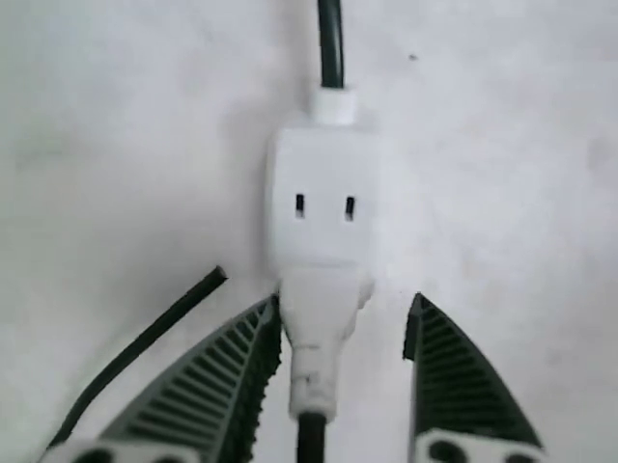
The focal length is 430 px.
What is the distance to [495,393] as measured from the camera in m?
0.088

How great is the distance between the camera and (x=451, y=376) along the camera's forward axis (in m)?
0.094

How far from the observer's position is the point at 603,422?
19.6 centimetres

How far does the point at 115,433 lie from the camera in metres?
0.082

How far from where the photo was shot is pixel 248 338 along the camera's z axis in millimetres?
110

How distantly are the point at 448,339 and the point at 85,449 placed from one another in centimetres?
7.9

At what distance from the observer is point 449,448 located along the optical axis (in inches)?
2.92

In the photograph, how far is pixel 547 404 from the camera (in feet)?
0.639

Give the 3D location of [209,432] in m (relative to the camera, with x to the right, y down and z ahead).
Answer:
(-0.019, 0.037, 0.082)

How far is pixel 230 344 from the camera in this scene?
0.103m

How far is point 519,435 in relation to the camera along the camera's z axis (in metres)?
0.078

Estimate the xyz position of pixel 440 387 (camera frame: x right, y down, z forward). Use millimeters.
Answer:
(28, 32, 92)

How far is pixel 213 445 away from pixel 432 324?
0.061 m

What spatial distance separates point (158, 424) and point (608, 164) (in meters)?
0.169

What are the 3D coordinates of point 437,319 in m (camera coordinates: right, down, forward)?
(0.034, 0.023, 0.114)
